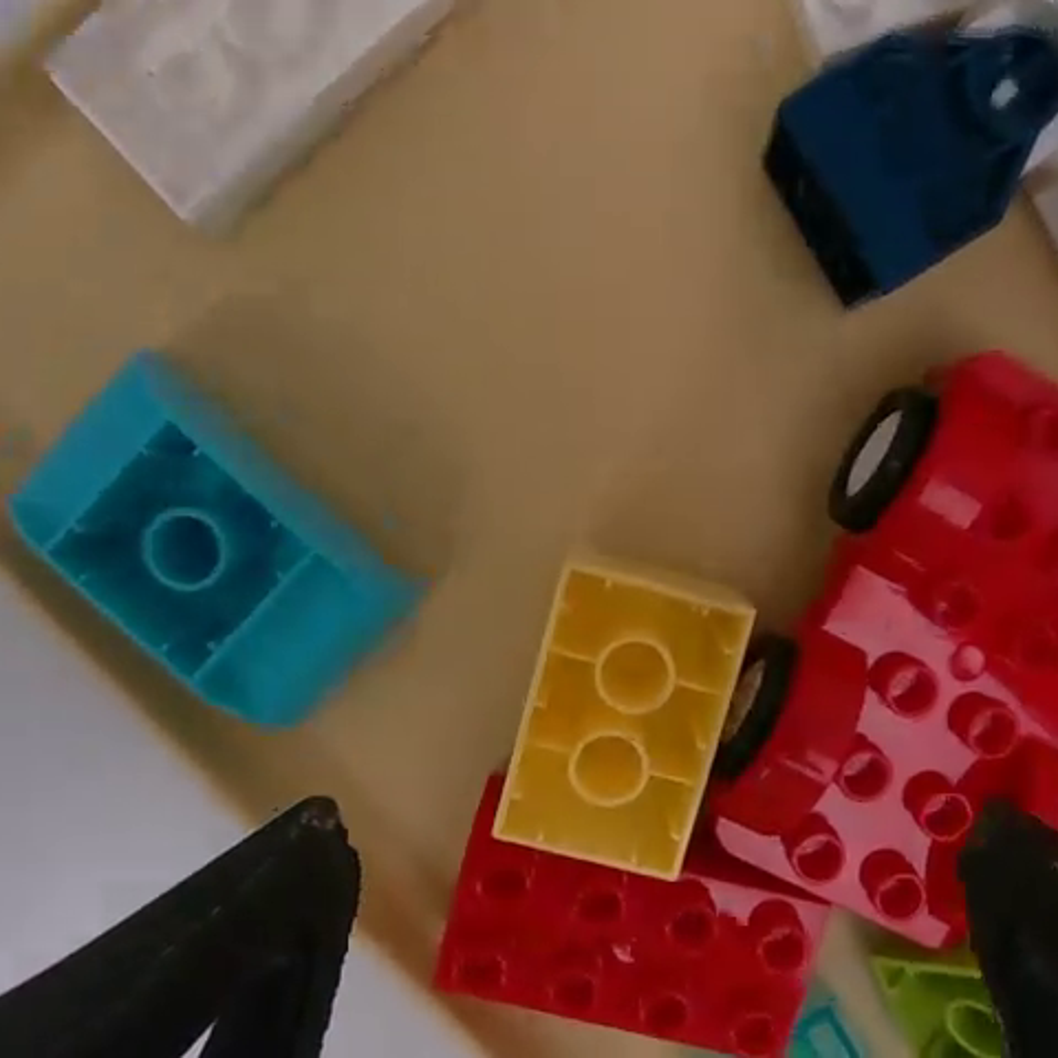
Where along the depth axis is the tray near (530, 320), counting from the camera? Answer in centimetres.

Approximately 15.8 centimetres.

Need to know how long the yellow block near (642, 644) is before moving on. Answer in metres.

About 0.049 metres, I think.

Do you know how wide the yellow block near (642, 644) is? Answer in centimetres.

Best guess: 3.1 centimetres.

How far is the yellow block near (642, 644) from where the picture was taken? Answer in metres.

0.142 metres from the camera.

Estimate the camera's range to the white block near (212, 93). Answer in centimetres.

Close to 14.1 centimetres.

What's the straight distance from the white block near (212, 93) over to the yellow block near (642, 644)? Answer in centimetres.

My estimate is 11.5 centimetres.

